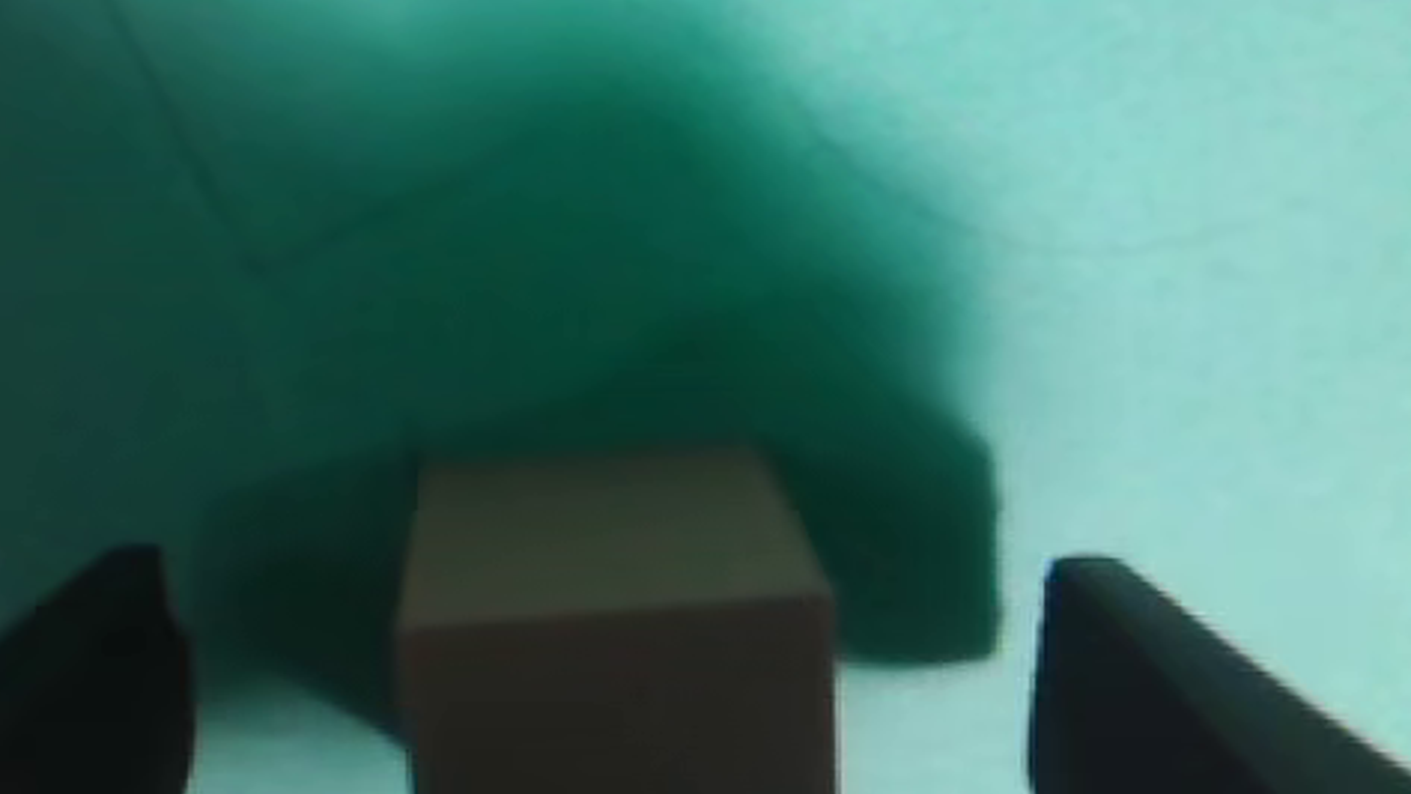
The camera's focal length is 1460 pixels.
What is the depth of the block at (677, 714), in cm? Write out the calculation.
Physical size ~ 2.9 cm
Opposite edges: (406, 725), (832, 709)
Size in the image = sqrt((832 - 406)**2 + (725 - 709)**2) = 426 px
Distance from the camera = focal length * physical size / size in the image = 1460 * 2.9 / 426 = 9.9 cm
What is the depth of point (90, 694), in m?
0.098
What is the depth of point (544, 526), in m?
0.113
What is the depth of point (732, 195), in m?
0.124
